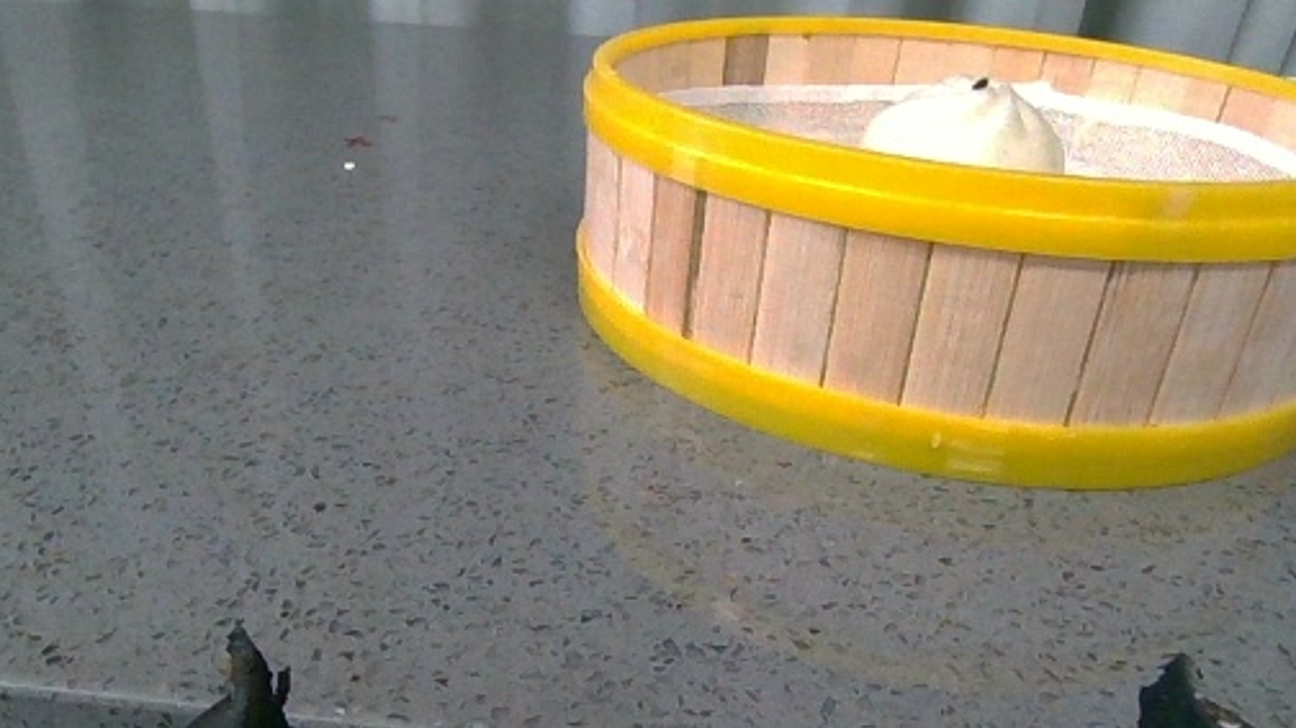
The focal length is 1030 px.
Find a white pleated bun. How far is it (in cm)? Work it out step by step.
Position in the image: (965, 122)
Endpoints: (881, 111), (1052, 130)
Apparent size = sqrt((1052 - 881)**2 + (130 - 111)**2) = 172 px
Physical size ~ 4.6 cm
Distance = focal length * physical size / apparent size = 1030 * 4.6 / 172 = 27.5 cm
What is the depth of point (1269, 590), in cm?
20.0
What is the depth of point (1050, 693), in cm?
17.3
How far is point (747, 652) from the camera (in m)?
0.178
